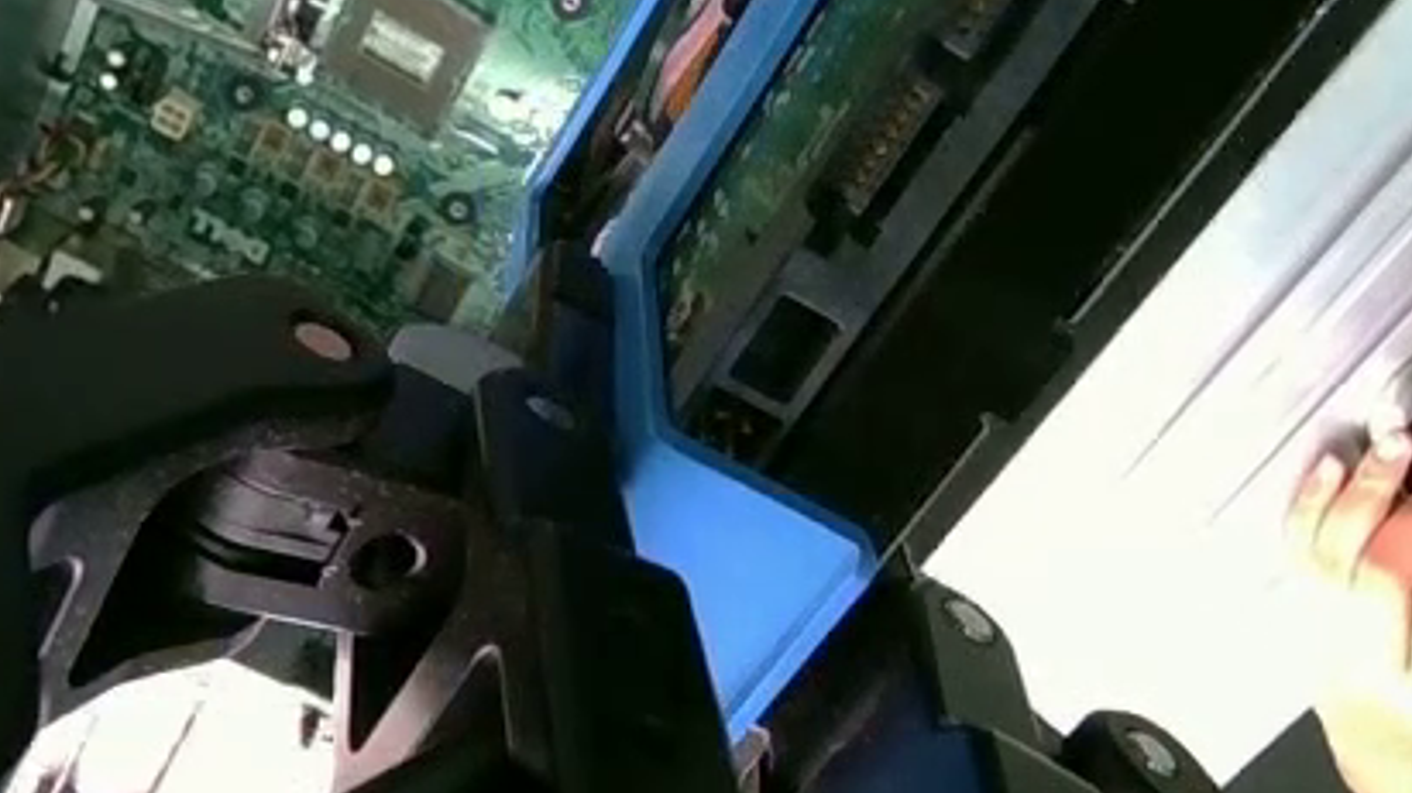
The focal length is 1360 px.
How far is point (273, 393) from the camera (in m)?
0.10
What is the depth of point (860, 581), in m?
0.13
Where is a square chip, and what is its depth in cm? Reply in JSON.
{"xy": [407, 46], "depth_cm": 41.2}
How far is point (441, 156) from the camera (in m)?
0.43
